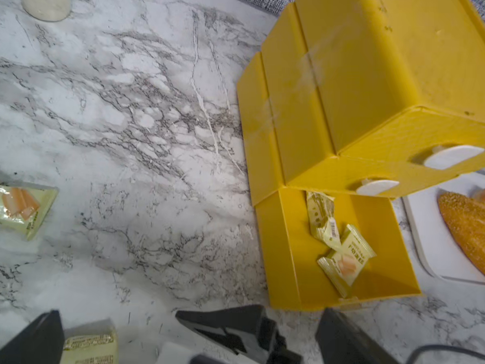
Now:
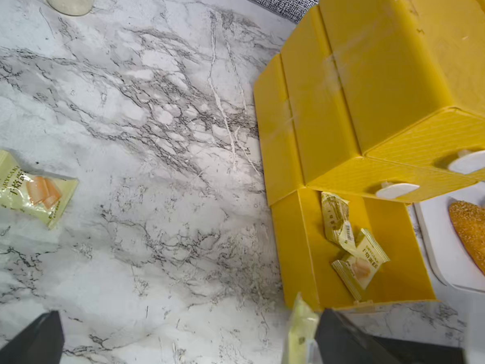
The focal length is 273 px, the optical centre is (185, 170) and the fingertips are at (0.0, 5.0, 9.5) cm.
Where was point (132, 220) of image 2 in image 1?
[113, 227]
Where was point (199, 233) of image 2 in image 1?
[182, 237]
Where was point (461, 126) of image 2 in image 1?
[430, 123]
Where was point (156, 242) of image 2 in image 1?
[138, 247]
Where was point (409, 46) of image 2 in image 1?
[376, 45]
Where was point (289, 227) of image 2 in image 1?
[272, 227]
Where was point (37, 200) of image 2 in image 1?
[14, 212]
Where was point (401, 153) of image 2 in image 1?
[376, 151]
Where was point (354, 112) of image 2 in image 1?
[328, 111]
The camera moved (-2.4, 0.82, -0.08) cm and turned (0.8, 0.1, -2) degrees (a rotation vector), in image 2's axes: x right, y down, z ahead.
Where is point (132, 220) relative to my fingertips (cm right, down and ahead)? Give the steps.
Same point in image 1: (113, 227)
Lens distortion: small
Corrected for the turn = (113, 227) rotated by (-0.8, -0.1, 2) degrees = (110, 228)
Shift in x = 110 - 132 = -22 px
Pixels from centre = 110 - 185 = -75 px
Depth = (focal length · move right - pixels from centre · move ahead) / shift = (273 · (-2.4) - (-75) · (-0.08)) / (-22) = (-655.2 - 6) / (-22) = -661.2 / (-22) = 30.1 cm
Right of the camera ≈ -5.9 cm
Down from the camera ≈ 5.2 cm
Offset = (right, down, depth) - fingertips = (-5.9, 5.2, 30.1) - (0.0, 5.0, 9.5) = (-5.9, 0.2, 20.6) cm
If I closed now, would that point be between the fingertips? no
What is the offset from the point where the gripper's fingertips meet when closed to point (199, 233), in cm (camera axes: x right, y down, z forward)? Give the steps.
Same point in image 1: (182, 237)
Lens distortion: small
Corrected for the turn = (182, 237) rotated by (-0.8, -0.1, 2) degrees = (179, 241)
Shift in x = 179 - 199 = -20 px
Pixels from centre = 179 - 185 = -6 px
Depth = (focal length · move right - pixels from centre · move ahead) / shift = (273 · (-2.4) - (-6) · (-0.08)) / (-20) = (-655.2 - 0.48) / (-20) = -655.68 / (-20) = 32.8 cm
Right of the camera ≈ 1.7 cm
Down from the camera ≈ 7.1 cm
Offset = (right, down, depth) - fingertips = (1.7, 7.1, 32.8) - (0.0, 5.0, 9.5) = (1.7, 2.1, 23.3) cm
If I closed now, would that point be between the fingertips? no
